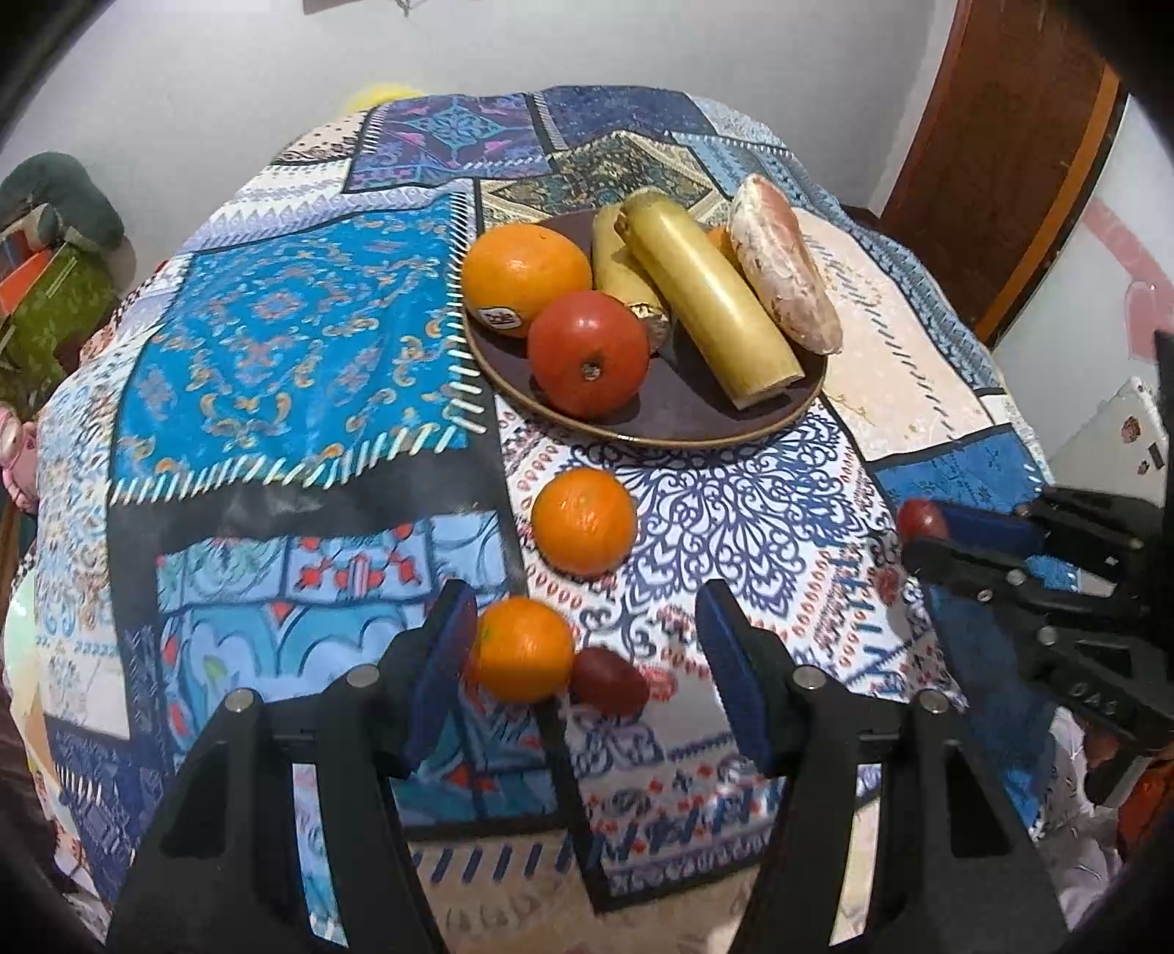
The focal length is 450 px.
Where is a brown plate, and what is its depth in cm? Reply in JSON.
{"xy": [682, 405], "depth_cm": 20.0}
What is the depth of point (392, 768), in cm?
6.1
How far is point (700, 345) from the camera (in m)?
0.186
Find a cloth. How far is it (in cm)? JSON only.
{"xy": [291, 448], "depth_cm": 17.5}
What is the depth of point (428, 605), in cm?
14.8
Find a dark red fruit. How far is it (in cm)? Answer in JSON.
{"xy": [605, 680], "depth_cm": 13.0}
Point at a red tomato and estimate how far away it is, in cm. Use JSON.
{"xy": [585, 346], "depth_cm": 15.7}
